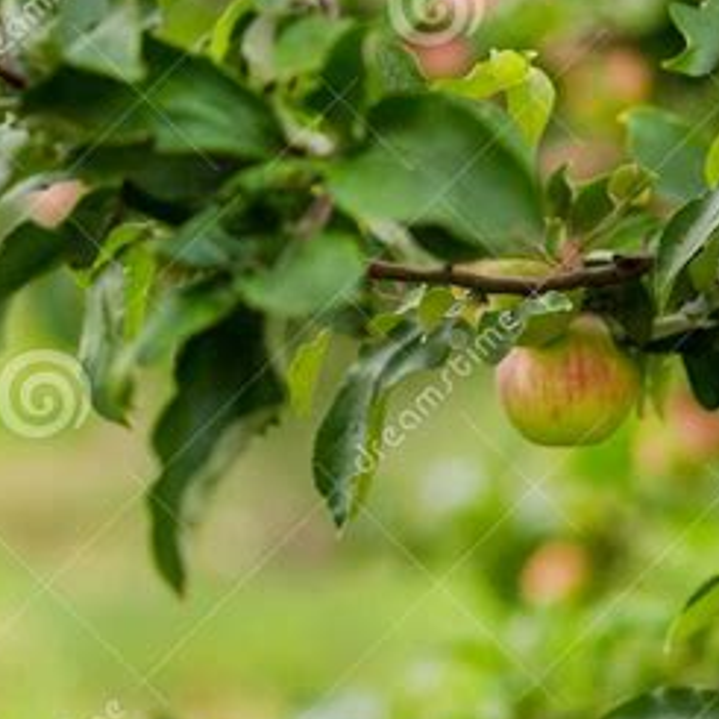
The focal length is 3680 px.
So is the green leaf at (206, 426) further from the camera than 0.6 meters, would you say?
Yes

So is the surface at (110, 253) further from the camera than 0.8 meters, would you say?
Yes

So is the surface at (48, 63) further from the camera than 3 meters, would you say?
No

So is the surface at (432, 115) further from the camera than 1.6 meters, would you say?
No

So is the surface at (186, 212) further from the camera than 0.6 meters, would you say?
Yes

